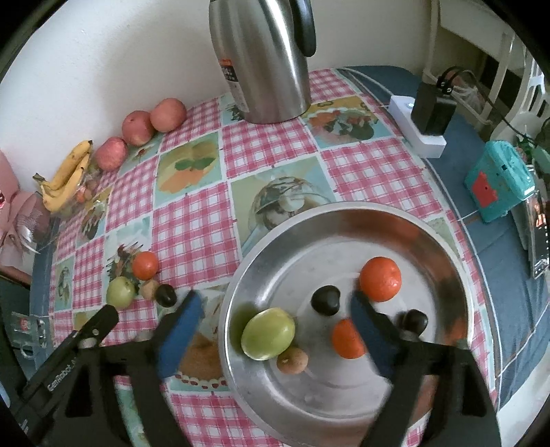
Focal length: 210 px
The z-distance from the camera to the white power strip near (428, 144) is 20.0 cm.
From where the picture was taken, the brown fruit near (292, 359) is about 15.6 cm away.
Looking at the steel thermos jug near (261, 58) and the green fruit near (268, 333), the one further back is the steel thermos jug.
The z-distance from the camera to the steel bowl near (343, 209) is 18.3 cm.
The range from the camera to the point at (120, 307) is 20.4 cm.
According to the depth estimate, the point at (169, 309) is 21.5 cm from the camera.
